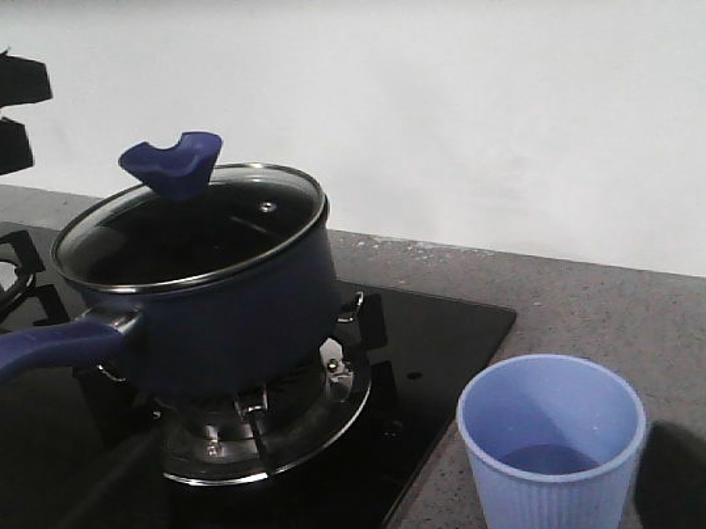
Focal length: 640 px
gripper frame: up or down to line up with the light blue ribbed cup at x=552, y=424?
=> Down.
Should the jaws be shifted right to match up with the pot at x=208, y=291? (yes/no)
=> No.
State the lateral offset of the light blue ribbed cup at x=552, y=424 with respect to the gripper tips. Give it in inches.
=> 3.0 in right.
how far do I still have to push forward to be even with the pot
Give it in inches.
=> 9.0 in.
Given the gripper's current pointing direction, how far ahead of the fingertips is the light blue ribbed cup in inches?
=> 7.4 in.
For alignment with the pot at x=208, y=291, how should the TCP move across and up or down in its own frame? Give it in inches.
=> 4.1 in left; 1.8 in down.
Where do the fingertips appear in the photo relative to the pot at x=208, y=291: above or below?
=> Below.
